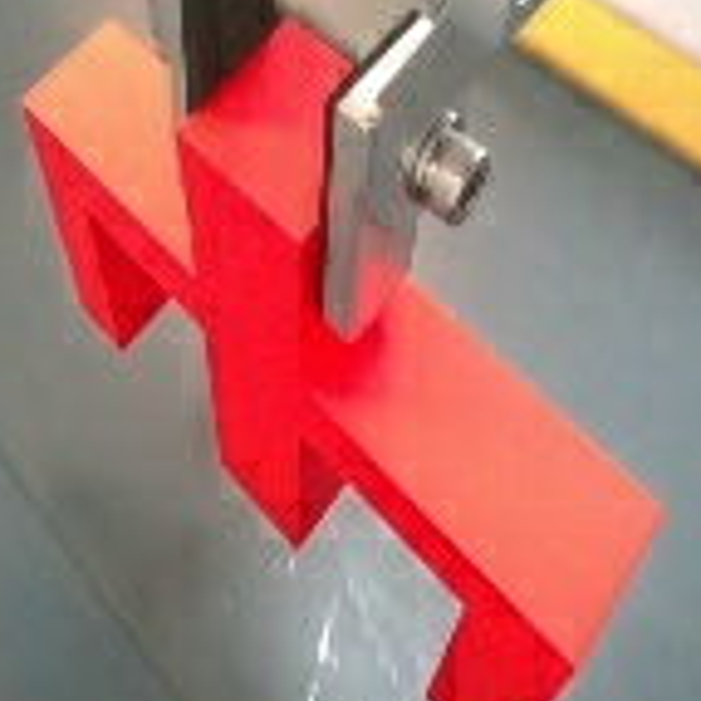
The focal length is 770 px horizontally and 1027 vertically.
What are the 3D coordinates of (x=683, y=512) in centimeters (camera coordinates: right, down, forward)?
(14.7, 5.4, 36.1)

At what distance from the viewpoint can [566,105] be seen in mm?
469

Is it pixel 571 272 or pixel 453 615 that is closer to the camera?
pixel 453 615

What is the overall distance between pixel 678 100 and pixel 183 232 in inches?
14.18

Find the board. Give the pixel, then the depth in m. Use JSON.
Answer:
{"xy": [674, 110], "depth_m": 0.446}

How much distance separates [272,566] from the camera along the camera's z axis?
333mm

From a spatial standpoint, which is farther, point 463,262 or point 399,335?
point 463,262

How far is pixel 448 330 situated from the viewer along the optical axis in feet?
0.505

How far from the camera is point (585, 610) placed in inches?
5.27

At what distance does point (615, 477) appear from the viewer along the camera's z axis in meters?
0.143

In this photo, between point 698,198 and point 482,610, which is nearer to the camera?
point 482,610

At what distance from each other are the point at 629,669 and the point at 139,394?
0.768ft

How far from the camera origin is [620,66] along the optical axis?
18.29 inches

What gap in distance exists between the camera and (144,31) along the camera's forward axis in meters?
0.477

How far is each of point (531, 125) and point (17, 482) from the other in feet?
1.048

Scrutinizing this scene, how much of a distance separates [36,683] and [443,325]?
0.190m

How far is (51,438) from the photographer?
35.0 centimetres

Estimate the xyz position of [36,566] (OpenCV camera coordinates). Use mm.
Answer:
(-129, 67, 299)
